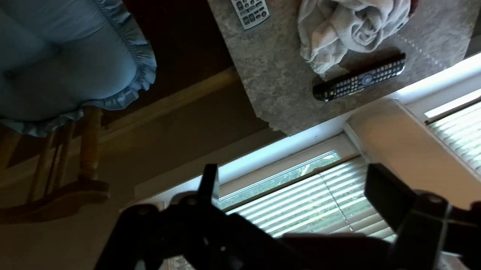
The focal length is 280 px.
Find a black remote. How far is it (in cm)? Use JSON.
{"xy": [350, 83], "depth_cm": 60.4}
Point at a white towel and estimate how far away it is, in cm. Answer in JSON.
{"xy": [343, 25], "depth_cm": 47.4}
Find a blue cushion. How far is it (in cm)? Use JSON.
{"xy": [100, 68], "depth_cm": 57.5}
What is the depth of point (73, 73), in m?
0.572
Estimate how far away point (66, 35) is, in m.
0.515
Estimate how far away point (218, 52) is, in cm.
110.7
